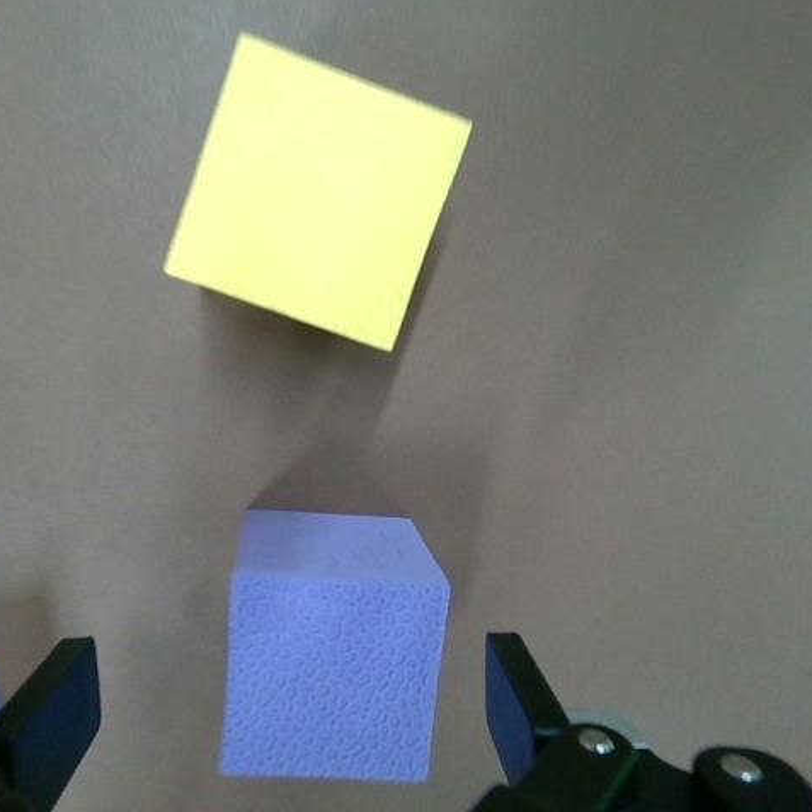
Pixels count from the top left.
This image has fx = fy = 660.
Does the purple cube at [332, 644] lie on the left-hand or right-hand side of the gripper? That's right.
